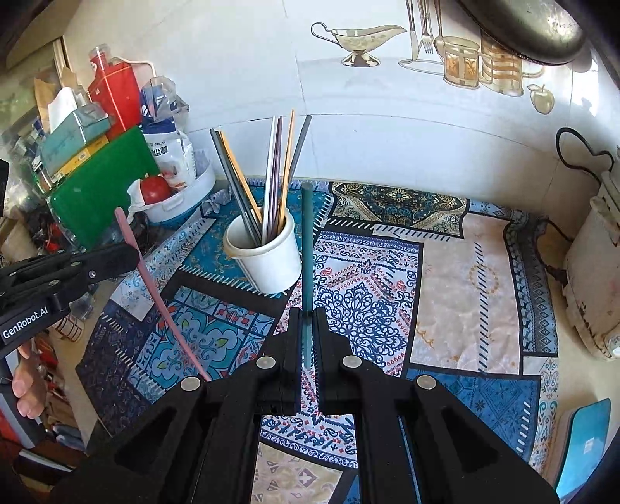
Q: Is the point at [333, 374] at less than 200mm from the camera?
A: Yes.
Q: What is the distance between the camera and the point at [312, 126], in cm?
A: 36.7
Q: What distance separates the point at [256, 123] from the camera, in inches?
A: 15.7
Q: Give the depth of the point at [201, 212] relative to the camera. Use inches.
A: 19.1
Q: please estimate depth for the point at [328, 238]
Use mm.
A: 395
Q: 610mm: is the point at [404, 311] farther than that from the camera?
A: No.
